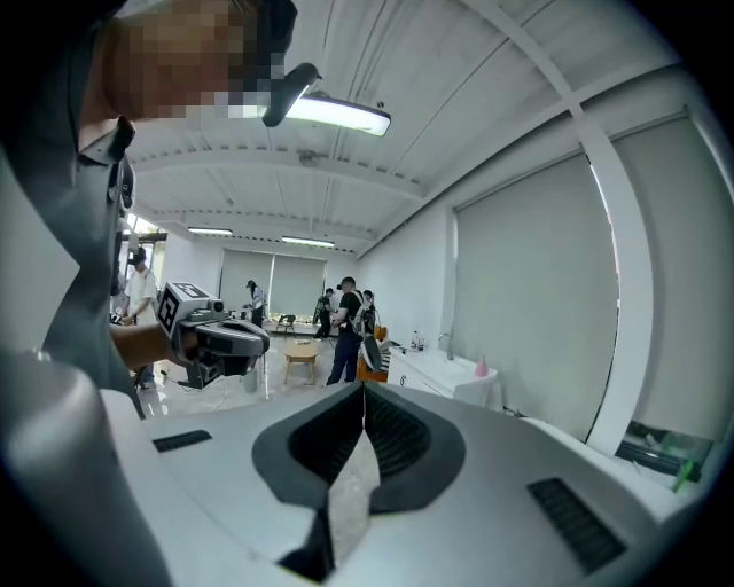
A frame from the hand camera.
Operator: is the pink bottle at (481,367) closer than 7.7 ft to the camera
Answer yes or no.
Robot: yes
Operator: Estimate how far from the lens the stool at (301,358) is. I need it in feet. Roughly is fine.
Robot: 7 ft
Operator: Measure how far the stool at (301,358) and the pink bottle at (481,367) are from each other. I need it in feet. Roughly is fine.
Robot: 7 ft
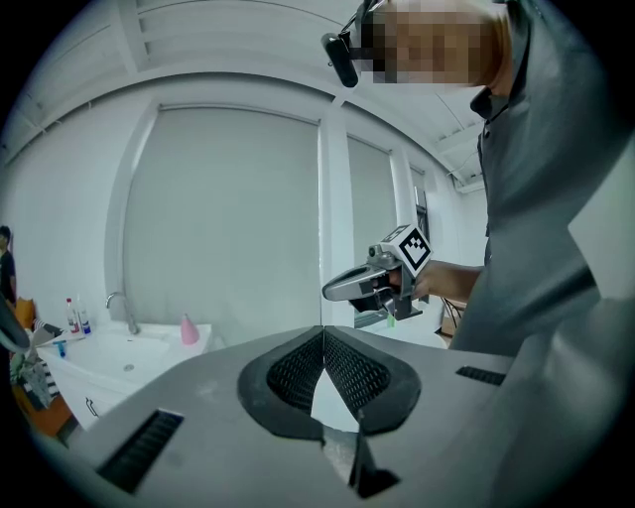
Operator: is pixel (296,153) closer than 6 ft to the camera
Answer yes or no.
Robot: yes
Operator: Estimate how far from the lens pixel (387,198) is. I need it in feet. Roughly is fine.
Robot: 5 ft
Operator: Measure how far pixel (334,235) and pixel (387,198) are from each other. I need it in feet. Roughly is fine.
Robot: 3 ft
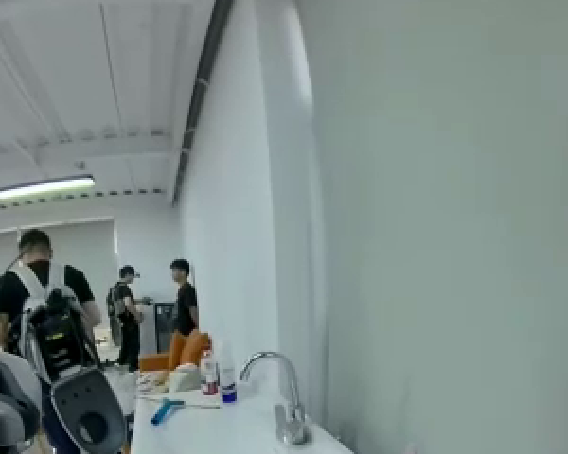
Operator: is the chrome faucet at (290,428) closer than 4 ft to the camera
Answer yes or no.
Robot: yes
Operator: Estimate how far from the lens pixel (154,277) is. I need it in feet. Roughly is fine.
Robot: 12 ft
Operator: Measure how far pixel (38,106) and pixel (159,445) are from each other. I need it in feet. Roughly is fine.
Robot: 9 ft
